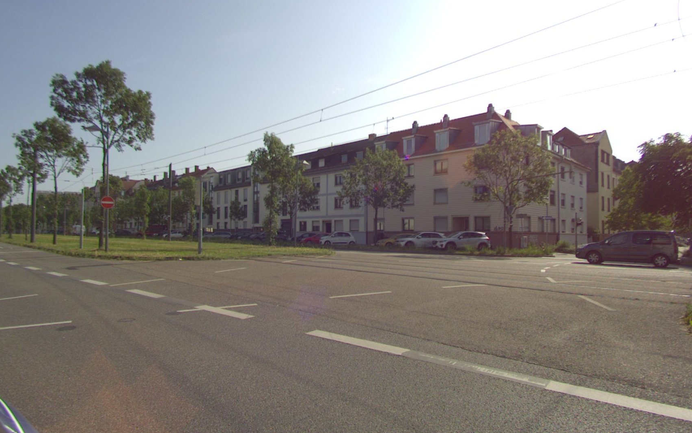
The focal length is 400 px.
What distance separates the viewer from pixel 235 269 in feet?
56.6

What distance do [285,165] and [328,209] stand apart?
2660 centimetres

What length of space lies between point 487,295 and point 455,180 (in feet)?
112

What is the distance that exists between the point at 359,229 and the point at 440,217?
1172 centimetres

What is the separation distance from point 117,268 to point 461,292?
1516 centimetres

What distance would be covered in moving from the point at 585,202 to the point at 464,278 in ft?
158

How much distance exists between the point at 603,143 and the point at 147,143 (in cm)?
6275

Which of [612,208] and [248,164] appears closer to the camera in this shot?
[248,164]

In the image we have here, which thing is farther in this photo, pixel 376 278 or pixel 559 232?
pixel 559 232

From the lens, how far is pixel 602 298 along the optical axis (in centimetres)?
918

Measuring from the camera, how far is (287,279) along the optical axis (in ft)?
44.8

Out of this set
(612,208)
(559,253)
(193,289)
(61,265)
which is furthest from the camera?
(612,208)

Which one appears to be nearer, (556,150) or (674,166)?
(674,166)

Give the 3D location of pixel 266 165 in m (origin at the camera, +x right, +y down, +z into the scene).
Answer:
(-6.02, -3.77, 30.46)

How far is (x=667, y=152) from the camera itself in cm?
3186

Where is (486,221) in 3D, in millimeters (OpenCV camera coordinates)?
(13675, 493, 39854)

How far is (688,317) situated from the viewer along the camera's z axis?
6.94 metres

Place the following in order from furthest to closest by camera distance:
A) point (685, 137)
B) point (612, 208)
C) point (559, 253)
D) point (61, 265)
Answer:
point (612, 208) → point (559, 253) → point (685, 137) → point (61, 265)

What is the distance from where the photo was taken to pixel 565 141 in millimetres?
62400

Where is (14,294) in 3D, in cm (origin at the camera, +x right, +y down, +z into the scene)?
(-966, 220, 1151)

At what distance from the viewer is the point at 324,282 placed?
1273 cm

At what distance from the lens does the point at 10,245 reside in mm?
48688

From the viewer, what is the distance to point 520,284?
1179 centimetres
